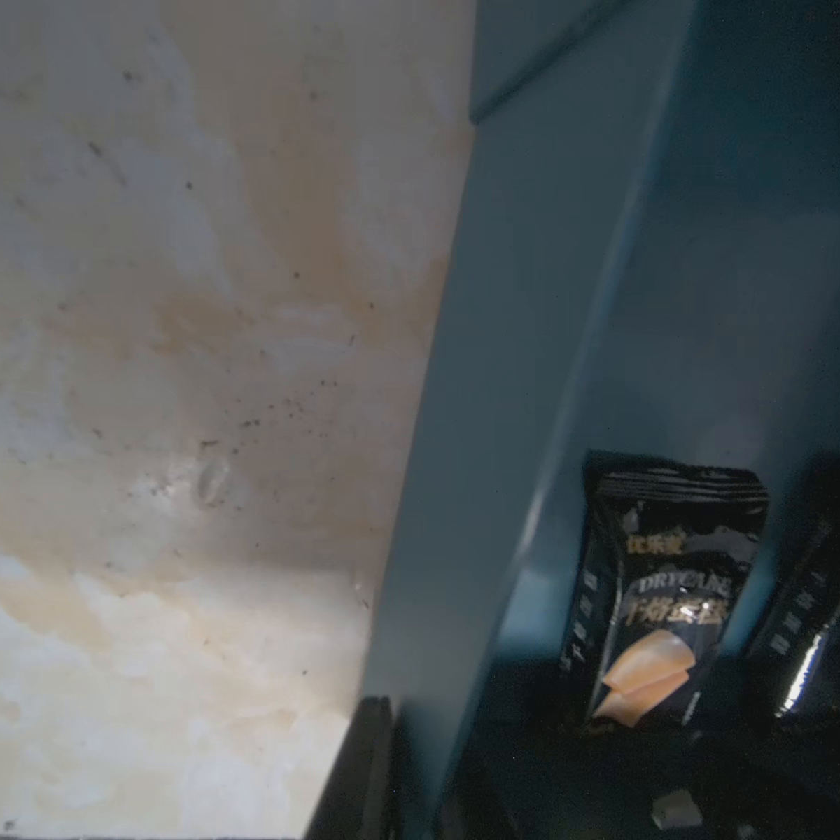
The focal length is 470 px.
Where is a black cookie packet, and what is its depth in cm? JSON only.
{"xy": [675, 517], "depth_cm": 11.5}
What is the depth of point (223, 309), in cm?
9.5
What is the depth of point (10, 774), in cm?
12.1
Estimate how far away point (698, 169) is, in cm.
10.1
